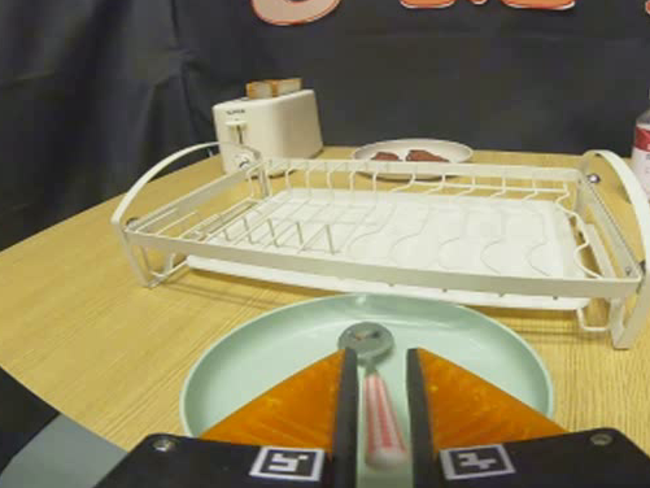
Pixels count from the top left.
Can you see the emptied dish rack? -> Yes.
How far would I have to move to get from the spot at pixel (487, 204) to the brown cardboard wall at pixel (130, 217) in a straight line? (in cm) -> Brown cardboard wall not visible.
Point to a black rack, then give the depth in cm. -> Not visible.
